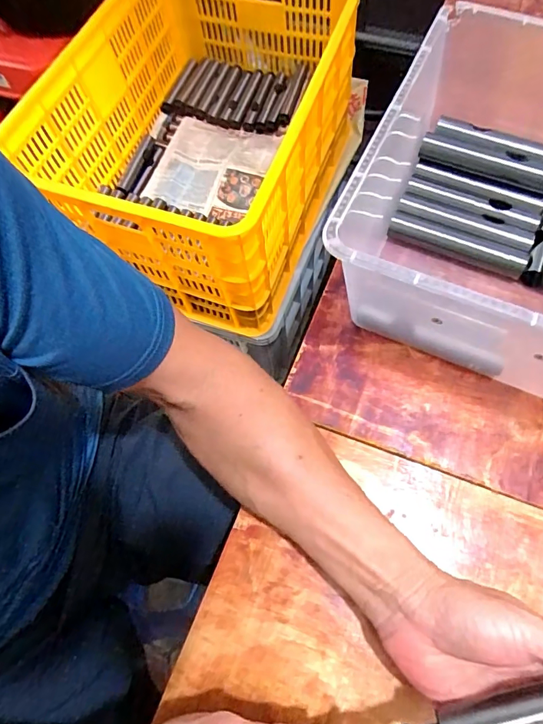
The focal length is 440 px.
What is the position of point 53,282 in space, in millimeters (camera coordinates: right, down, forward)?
(-127, -47, 263)

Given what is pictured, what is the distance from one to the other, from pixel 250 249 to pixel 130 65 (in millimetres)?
538

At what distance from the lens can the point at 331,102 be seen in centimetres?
83.6

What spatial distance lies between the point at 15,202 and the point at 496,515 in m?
0.407

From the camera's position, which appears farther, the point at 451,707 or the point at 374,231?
the point at 374,231

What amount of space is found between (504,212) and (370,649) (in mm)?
421

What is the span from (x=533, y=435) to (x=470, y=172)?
279mm

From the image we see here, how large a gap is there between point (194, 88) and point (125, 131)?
0.720 ft

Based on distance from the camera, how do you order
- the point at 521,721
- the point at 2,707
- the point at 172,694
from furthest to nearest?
the point at 2,707, the point at 172,694, the point at 521,721

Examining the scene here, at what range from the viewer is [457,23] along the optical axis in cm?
38.3

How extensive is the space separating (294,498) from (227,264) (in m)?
0.404

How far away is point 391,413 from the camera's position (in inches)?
15.72

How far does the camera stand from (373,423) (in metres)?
0.398

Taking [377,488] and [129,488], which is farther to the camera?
[129,488]

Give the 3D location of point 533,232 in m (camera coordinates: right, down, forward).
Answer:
(0.267, -0.132, 0.429)

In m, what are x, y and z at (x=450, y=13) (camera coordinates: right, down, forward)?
(0.163, -0.317, 0.383)

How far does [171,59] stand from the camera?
3.046 ft

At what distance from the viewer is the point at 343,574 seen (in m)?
0.313

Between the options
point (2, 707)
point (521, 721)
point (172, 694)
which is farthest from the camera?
point (2, 707)

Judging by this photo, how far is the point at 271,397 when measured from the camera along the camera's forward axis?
1.166 feet

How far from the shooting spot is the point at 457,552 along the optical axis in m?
0.356

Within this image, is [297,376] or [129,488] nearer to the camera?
[297,376]

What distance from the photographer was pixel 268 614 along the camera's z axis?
348mm
